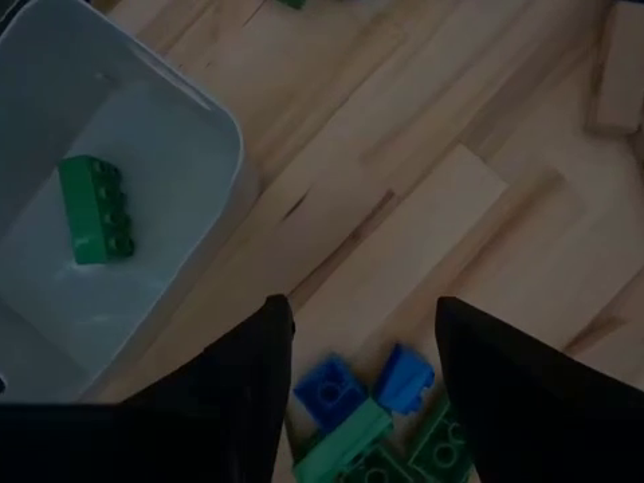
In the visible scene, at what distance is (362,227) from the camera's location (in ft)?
0.911

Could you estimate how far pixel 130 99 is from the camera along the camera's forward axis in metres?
0.292

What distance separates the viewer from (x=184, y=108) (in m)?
0.283

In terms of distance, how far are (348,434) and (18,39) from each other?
0.270 meters

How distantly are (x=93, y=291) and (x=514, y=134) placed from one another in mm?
292

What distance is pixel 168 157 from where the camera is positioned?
289mm

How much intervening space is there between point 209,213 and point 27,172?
0.386ft

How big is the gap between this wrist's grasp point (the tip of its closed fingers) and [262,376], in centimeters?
4.2

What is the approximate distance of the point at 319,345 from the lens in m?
0.277

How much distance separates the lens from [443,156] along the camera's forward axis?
275 millimetres

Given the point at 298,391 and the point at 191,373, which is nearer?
the point at 191,373

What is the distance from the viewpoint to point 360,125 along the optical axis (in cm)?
28.1

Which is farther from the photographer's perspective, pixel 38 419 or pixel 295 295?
pixel 295 295

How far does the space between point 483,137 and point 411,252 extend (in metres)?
0.086

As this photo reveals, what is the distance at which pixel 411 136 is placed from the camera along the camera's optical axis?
0.277 metres

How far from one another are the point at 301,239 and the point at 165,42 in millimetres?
163

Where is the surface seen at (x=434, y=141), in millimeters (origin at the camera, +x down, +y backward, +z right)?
(-64, -276, 71)

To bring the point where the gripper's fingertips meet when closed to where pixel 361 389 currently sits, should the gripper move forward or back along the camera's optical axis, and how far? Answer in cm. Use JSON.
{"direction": "forward", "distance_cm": 14.9}

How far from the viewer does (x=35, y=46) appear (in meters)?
0.229

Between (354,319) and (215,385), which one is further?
(354,319)

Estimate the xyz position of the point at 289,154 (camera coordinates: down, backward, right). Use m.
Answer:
(-0.056, -0.284, -0.021)

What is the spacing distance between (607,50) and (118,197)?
0.315m

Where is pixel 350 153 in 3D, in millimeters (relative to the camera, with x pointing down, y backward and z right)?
(-57, -280, 19)

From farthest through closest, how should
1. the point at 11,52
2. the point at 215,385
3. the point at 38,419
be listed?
the point at 11,52, the point at 215,385, the point at 38,419

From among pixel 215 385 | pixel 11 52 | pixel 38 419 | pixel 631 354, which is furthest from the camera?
pixel 631 354

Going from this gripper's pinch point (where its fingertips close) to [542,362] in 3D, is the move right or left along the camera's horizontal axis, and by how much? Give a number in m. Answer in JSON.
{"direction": "right", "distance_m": 0.024}

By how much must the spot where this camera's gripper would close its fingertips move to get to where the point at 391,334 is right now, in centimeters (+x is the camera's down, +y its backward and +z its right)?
(3.9, -16.4, 3.2)
